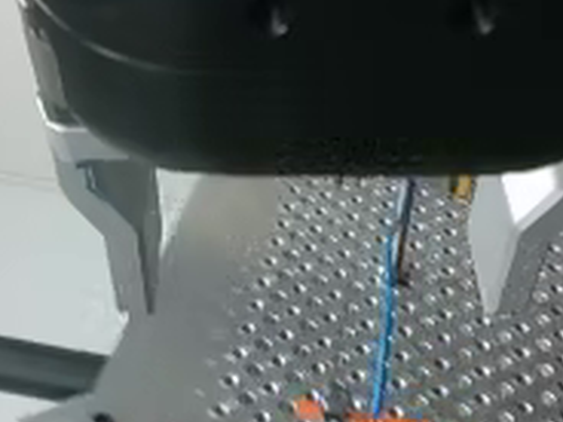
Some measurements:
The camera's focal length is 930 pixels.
shallower of the point at (108, 304) and the point at (148, 359) ... point at (148, 359)
the point at (160, 285) distance from the point at (543, 313) (inches) ... 8.2
the point at (10, 230) distance from viewpoint (inches) ... 67.0
the point at (273, 377) z-depth (inches) ... 17.9
Euclidean distance the point at (148, 359) to the point at (273, 377) (inches) ... 2.5
viewer distance to the point at (160, 285) (inches) ... 20.0
the point at (338, 386) z-depth (inches) ... 17.9
